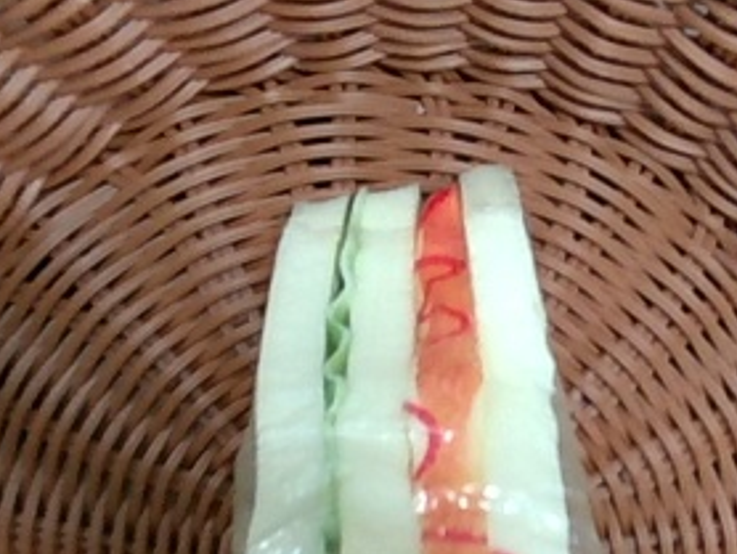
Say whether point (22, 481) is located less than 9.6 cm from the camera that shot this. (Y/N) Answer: N.
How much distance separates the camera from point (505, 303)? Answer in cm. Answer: It's roughly 18.0 cm from the lens.
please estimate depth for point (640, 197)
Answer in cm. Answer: Estimated at 22.6 cm.
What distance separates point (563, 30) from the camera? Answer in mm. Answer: Roughly 207 mm from the viewpoint.
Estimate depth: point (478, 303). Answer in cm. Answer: Its depth is about 18.0 cm.
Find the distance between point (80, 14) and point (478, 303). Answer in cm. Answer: approx 9.1 cm
